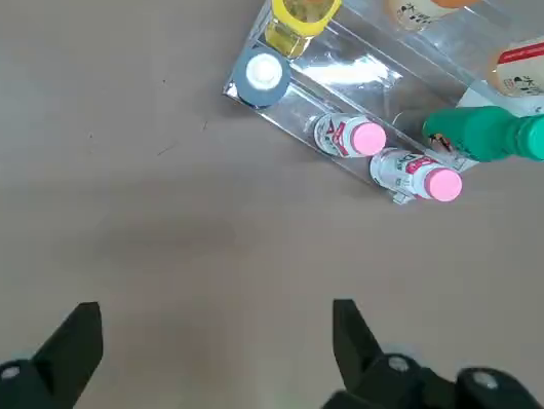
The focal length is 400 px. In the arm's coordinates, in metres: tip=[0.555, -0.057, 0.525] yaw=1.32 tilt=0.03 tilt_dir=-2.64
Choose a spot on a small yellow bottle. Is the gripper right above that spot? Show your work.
Small yellow bottle: at (306, 0)
Spot straight below the gripper: (244, 166)
Gap right in the picture ≈ 0.062 m
Gap up in the picture ≈ 0.179 m
Picture right, in the arm's axes = (cos(yaw), sin(yaw)) = (cos(1.32), sin(1.32)) = (0.248, 0.969)
Picture up, in the arm's axes = (-sin(yaw), cos(yaw)) = (-0.969, 0.248)
Move = gap right * picture right + gap up * picture up = 0.062 * (0.248, 0.969) + 0.179 * (-0.969, 0.248) = (-0.158, 0.104) m
Goal = tip + move = (0.555, -0.057) + (-0.158, 0.104) = (0.397, 0.047) m
Length of the move = sqrt((-0.158)^2 + 0.104^2) = 0.189 m
Lined up (within 0.02 m)? 0.189 >= 0.02, so no
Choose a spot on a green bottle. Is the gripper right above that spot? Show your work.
Green bottle: at (486, 134)
Spot straight below the gripper: (244, 166)
Gap right in the picture ≈ 0.270 m
Gap up in the picture ≈ 0.058 m
Picture right, in the arm's axes = (cos(yaw), sin(yaw)) = (cos(1.32), sin(1.32)) = (0.248, 0.969)
Picture up, in the arm's axes = (-sin(yaw), cos(yaw)) = (-0.969, 0.248)
Move = gap right * picture right + gap up * picture up = 0.270 * (0.248, 0.969) + 0.058 * (-0.969, 0.248) = (0.011, 0.276) m
Goal = tip + move = (0.555, -0.057) + (0.011, 0.276) = (0.566, 0.219) m
Length of the move = sqrt(0.011^2 + 0.276^2) = 0.276 m
Lined up (within 0.02 m)? 0.276 >= 0.02, so no
